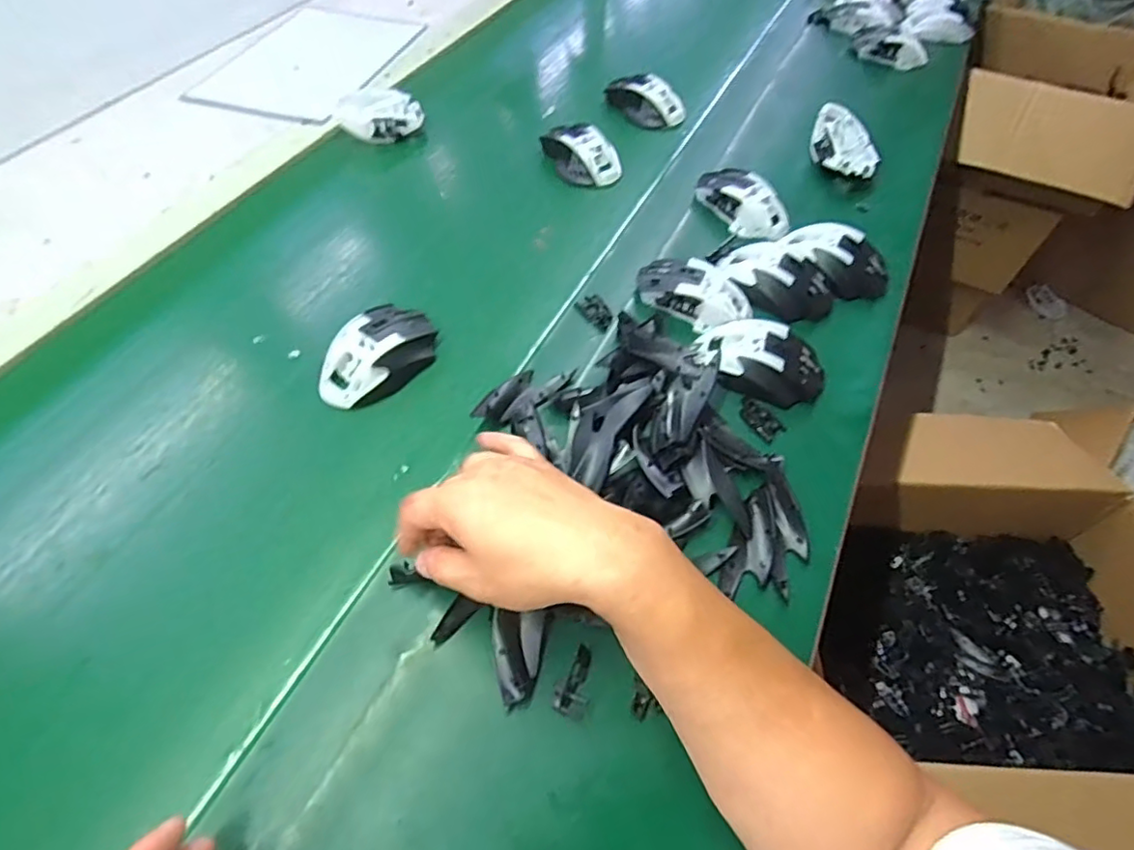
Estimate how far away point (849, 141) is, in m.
0.731
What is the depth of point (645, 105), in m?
0.783
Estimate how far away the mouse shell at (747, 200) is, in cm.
68.3
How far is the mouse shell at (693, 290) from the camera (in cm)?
60.0
